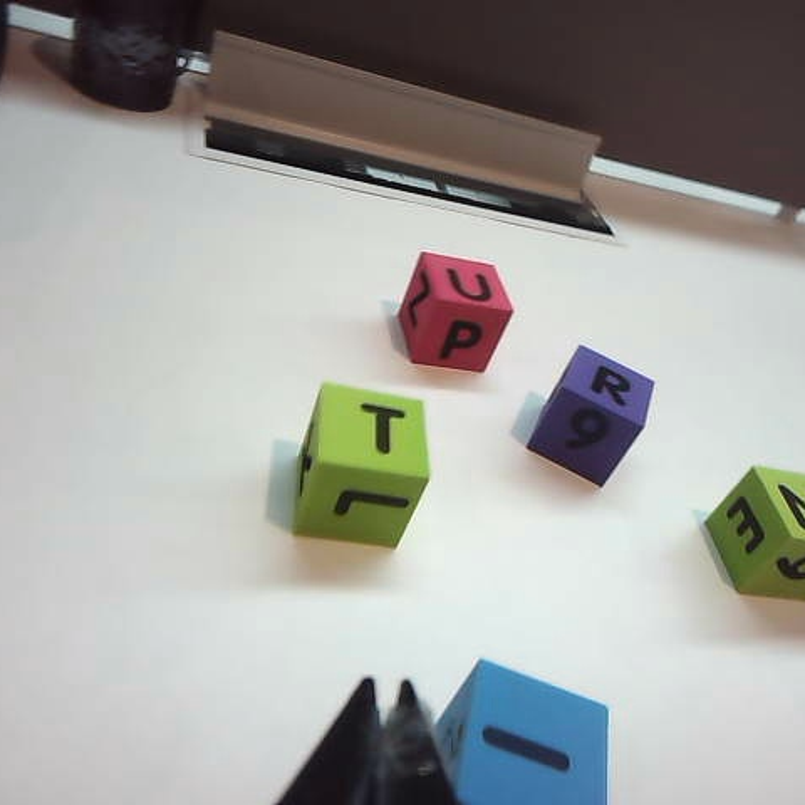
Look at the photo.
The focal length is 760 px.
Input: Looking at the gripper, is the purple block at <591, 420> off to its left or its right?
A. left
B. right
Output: B
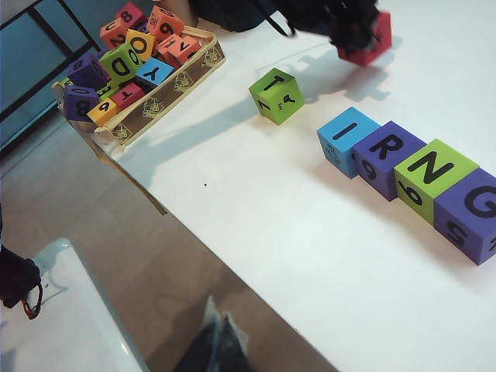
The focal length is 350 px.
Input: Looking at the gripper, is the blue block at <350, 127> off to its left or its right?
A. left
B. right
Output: B
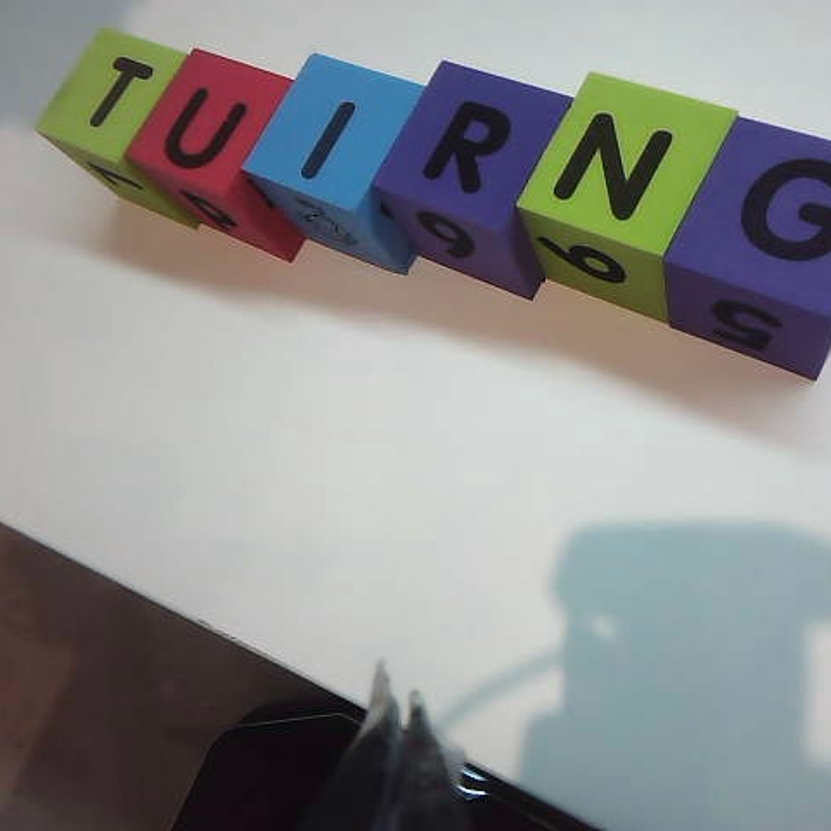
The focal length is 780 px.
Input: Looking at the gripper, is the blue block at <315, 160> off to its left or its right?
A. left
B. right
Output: A
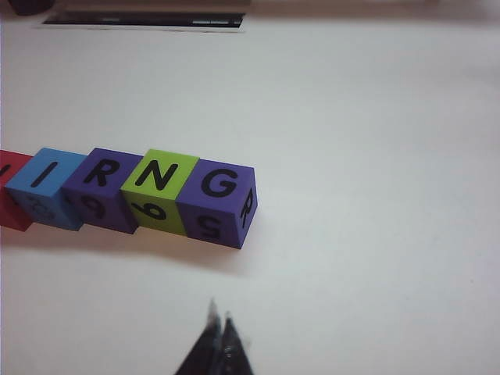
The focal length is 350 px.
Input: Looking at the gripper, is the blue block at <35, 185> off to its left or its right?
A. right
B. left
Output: B
